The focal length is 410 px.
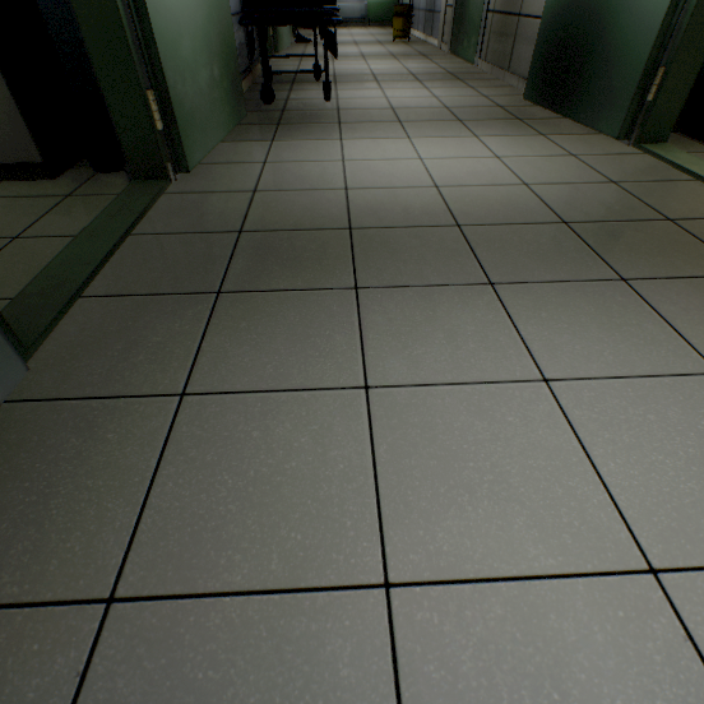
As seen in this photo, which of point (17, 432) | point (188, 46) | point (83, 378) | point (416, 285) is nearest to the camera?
point (17, 432)

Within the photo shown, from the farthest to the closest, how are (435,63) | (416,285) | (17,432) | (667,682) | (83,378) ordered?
1. (435,63)
2. (416,285)
3. (83,378)
4. (17,432)
5. (667,682)

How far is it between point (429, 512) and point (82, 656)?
0.66 metres

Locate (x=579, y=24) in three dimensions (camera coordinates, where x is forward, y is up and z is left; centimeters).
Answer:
(304, 244, -170)

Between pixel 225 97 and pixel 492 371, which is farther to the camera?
pixel 225 97

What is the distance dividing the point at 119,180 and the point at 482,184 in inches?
82.4

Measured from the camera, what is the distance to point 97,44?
6.20ft

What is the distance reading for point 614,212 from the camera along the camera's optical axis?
6.53 feet

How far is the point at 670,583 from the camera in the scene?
0.75 metres

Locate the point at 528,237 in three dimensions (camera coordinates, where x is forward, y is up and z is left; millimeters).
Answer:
(1792, 502, -776)

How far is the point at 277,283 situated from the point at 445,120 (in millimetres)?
2729

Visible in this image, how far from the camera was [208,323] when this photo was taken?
1.35 m

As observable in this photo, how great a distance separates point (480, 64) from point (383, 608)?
6695 millimetres

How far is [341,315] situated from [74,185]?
1986 millimetres

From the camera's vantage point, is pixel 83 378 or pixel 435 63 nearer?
pixel 83 378

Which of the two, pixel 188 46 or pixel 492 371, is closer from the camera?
pixel 492 371

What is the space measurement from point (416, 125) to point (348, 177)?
132 cm

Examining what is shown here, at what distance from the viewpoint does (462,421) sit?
104cm

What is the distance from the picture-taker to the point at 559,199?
211 cm

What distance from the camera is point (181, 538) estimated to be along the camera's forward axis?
0.82 metres

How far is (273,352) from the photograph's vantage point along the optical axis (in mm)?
1236

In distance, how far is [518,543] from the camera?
2.65 feet

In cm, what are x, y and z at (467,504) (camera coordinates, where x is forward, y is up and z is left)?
(87, -32, -25)
